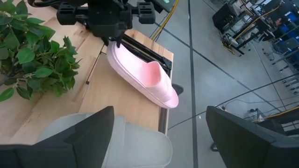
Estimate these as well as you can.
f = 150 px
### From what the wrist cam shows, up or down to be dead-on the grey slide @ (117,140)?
down

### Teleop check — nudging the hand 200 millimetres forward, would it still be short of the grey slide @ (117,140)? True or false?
false

